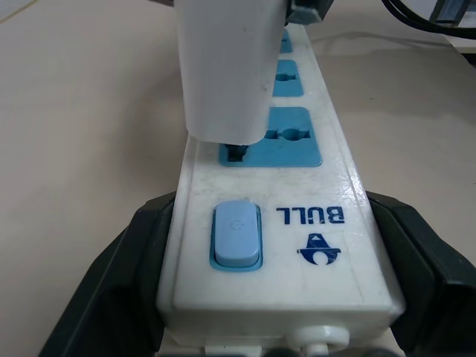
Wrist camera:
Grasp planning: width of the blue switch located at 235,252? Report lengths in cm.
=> Roughly 1.2cm.
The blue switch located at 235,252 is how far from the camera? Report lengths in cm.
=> Roughly 6.9cm.
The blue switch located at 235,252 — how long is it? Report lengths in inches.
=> Roughly 0.7in.
